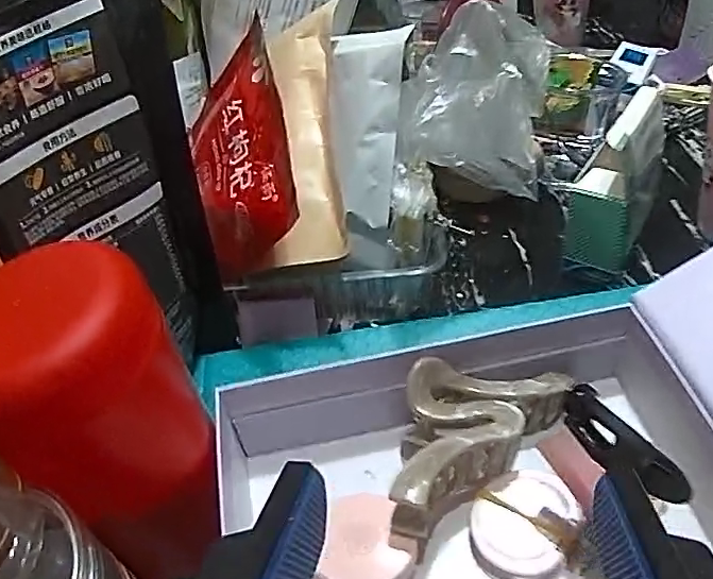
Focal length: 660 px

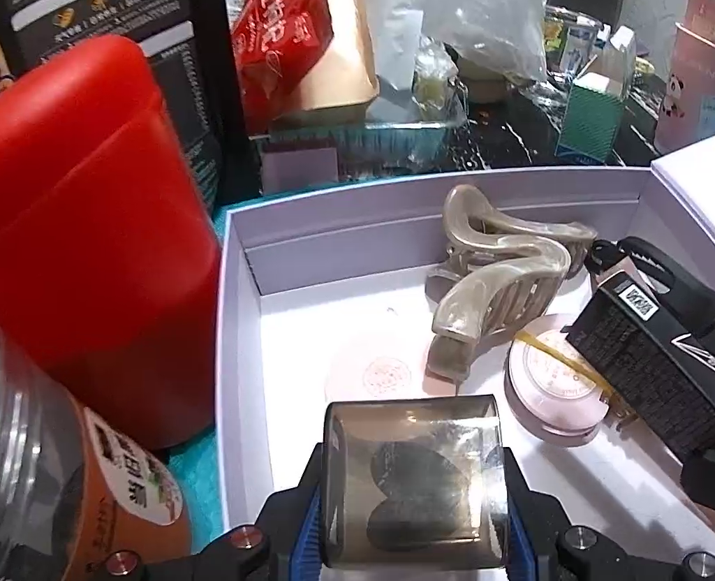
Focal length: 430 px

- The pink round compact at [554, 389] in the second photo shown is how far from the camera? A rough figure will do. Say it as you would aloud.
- sixteen centimetres
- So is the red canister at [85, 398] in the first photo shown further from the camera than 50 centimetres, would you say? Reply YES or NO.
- NO
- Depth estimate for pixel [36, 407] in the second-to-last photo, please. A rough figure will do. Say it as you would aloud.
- twenty-one centimetres
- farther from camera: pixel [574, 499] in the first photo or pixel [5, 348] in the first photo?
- pixel [574, 499] in the first photo
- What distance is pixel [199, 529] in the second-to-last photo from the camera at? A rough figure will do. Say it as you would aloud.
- twenty-eight centimetres
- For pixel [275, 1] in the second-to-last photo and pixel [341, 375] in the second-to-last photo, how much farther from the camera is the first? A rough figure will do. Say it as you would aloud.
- fifteen centimetres
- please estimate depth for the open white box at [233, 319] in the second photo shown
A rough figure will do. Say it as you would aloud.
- sixteen centimetres
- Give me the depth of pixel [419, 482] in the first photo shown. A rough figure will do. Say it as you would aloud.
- twenty-seven centimetres
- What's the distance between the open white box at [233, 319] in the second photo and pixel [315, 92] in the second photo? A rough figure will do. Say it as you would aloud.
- fifteen centimetres
